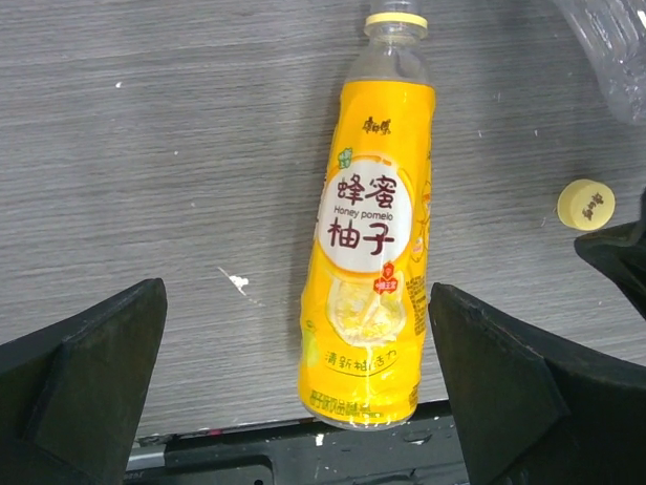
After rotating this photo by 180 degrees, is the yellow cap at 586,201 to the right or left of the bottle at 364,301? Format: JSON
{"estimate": "left"}

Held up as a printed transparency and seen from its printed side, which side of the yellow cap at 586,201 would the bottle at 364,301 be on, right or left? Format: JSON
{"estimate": "left"}

